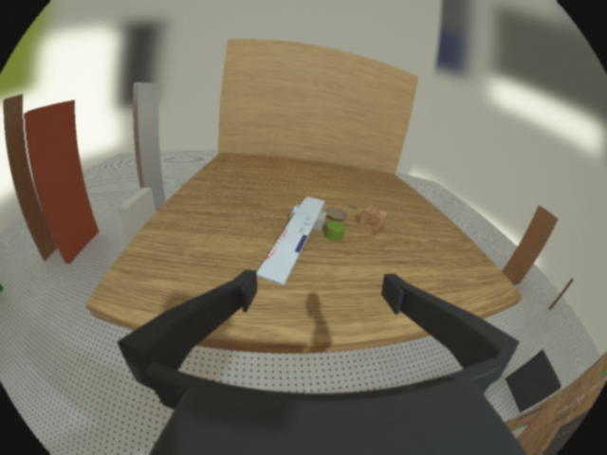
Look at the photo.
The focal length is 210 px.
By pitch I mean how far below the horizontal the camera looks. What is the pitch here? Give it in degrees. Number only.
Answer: 31
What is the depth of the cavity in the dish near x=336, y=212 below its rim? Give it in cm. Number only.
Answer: 0.9
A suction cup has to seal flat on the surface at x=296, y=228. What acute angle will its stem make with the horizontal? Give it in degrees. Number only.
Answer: 82
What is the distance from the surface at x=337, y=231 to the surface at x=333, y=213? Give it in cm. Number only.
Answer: 11.9
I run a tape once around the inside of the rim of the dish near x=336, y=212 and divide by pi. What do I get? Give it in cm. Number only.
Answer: 5.2
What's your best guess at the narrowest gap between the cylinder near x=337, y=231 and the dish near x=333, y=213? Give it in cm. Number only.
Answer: 3.8
